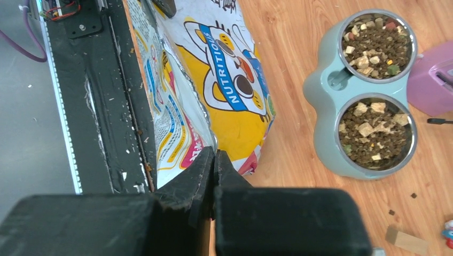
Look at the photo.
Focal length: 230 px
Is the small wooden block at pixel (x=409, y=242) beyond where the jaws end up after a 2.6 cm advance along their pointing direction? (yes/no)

No

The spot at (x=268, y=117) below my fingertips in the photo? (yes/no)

No

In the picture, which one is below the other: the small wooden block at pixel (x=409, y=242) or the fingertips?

The small wooden block at pixel (x=409, y=242)

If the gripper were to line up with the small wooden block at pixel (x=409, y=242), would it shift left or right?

Right

